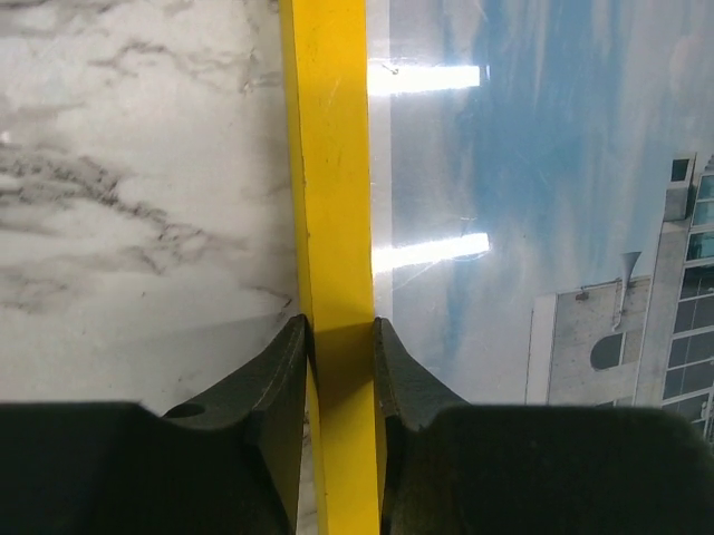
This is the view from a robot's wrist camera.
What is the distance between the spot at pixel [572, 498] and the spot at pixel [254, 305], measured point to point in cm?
12.7 cm
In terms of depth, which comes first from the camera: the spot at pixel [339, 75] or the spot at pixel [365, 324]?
The spot at pixel [339, 75]
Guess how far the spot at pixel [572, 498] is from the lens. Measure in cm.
3.0 cm
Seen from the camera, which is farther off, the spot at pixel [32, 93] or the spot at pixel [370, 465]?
The spot at pixel [370, 465]
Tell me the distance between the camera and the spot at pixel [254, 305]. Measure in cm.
14.6 cm
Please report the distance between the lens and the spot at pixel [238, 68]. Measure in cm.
12.7 cm
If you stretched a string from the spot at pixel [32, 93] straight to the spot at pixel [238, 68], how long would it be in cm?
5.3 cm
